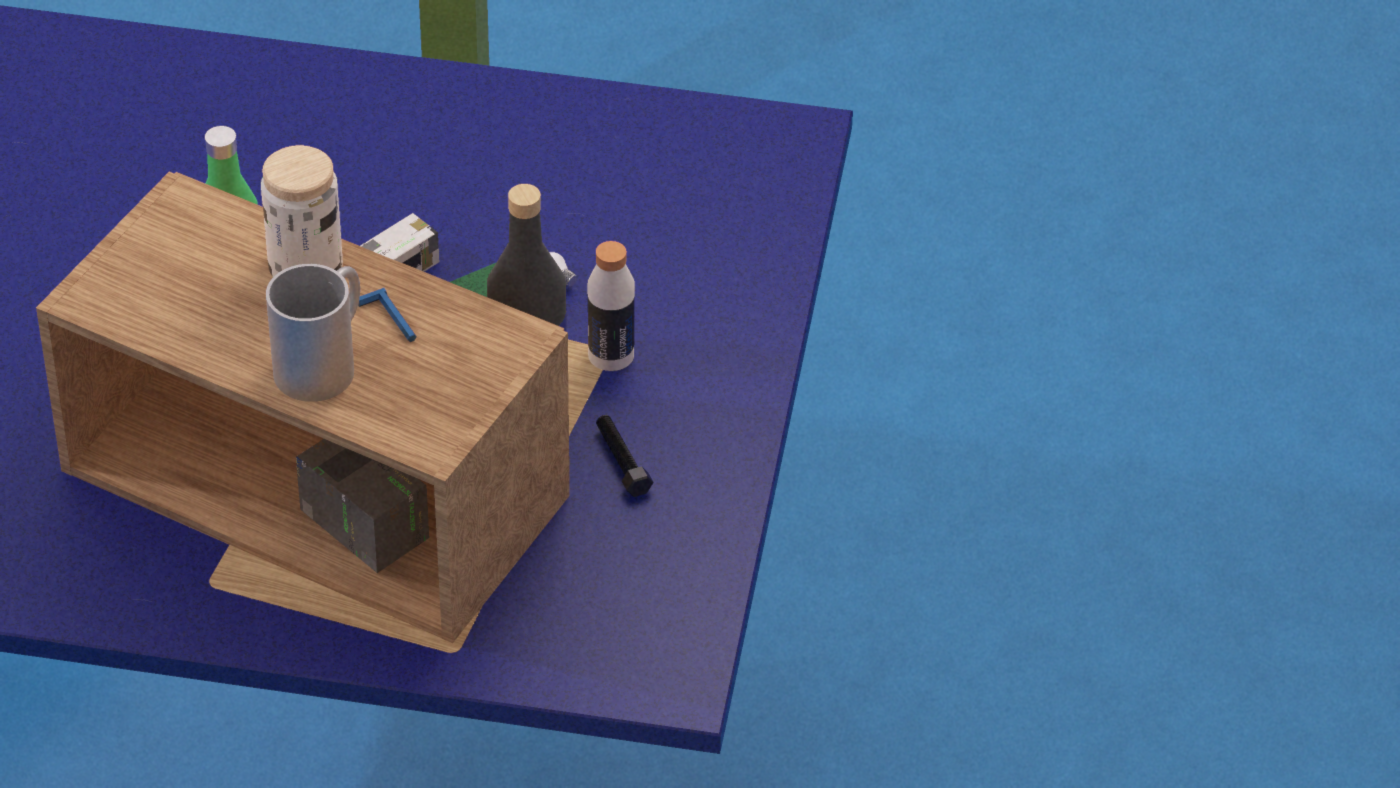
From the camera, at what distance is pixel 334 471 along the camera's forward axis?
3519 millimetres

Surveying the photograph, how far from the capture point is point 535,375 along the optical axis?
11.250ft

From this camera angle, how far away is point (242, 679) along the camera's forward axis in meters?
3.475

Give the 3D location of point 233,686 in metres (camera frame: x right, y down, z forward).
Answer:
(-0.584, 0.366, 4.645)

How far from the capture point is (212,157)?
11.937 ft

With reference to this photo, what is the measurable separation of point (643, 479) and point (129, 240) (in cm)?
54.5

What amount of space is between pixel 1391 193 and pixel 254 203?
7.126 ft

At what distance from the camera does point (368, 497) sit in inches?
137.65

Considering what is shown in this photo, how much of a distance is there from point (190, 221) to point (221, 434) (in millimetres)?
227

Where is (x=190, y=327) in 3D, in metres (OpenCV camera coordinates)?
(-0.475, -0.062, 3.459)

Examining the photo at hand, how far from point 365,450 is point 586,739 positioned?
1.303 m

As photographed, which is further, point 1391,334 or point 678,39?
point 678,39

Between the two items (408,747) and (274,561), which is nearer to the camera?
(274,561)

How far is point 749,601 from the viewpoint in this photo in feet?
11.599

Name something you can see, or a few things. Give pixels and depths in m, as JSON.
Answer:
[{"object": "jar", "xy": [301, 209], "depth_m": 3.418}, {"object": "hex key", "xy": [390, 310], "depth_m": 3.469}]

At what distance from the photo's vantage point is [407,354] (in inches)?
135.41

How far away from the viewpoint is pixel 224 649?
3477 millimetres

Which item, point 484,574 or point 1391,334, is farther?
point 1391,334
